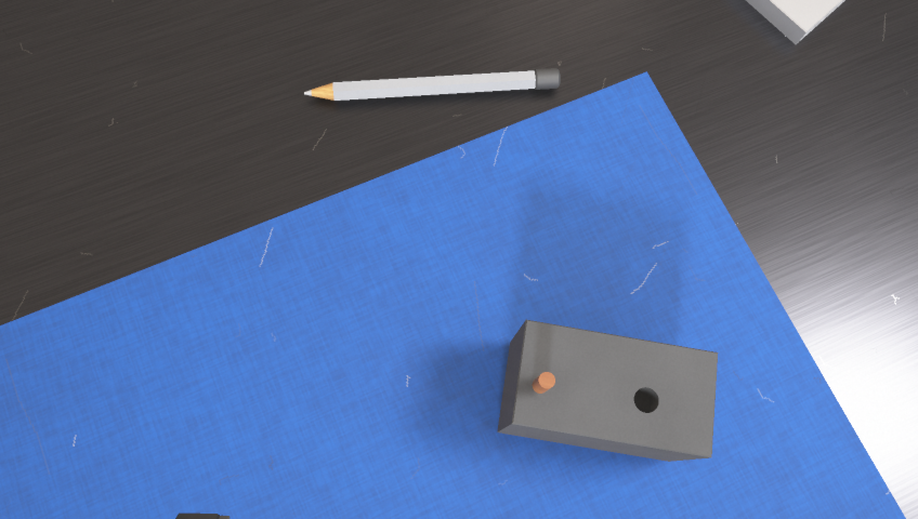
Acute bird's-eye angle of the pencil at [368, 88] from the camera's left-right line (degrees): 6
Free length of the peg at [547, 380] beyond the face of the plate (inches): 0.6
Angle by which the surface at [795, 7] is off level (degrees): 0
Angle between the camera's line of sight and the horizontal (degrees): 73
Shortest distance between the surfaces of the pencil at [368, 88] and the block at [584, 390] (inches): 5.0
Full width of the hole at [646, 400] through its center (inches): 0.4
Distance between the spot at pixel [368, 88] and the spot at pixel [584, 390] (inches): 7.1
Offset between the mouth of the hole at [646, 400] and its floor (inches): 0.4
